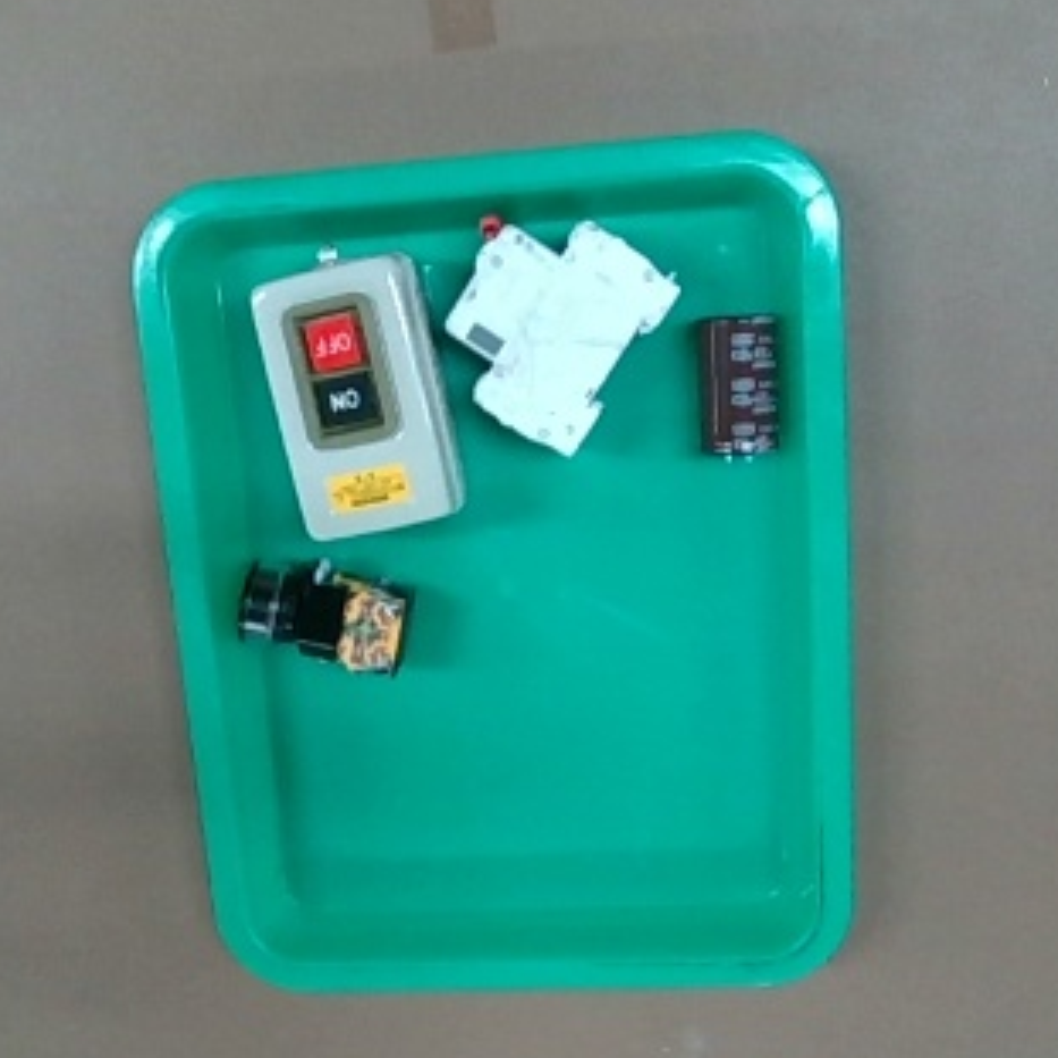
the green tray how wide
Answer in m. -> 0.260
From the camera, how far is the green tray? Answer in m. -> 0.552
